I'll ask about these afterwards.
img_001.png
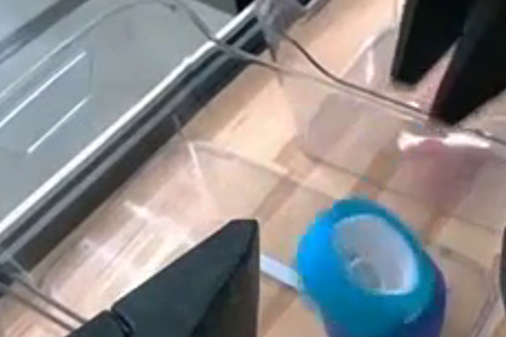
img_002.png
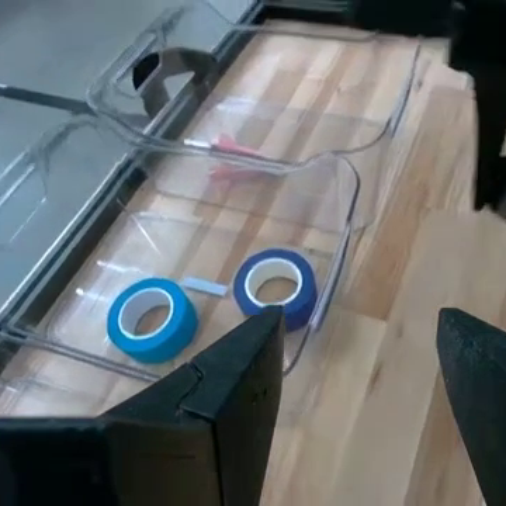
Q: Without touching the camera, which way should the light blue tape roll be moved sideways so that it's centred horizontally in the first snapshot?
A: Left.
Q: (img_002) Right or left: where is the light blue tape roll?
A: Left.
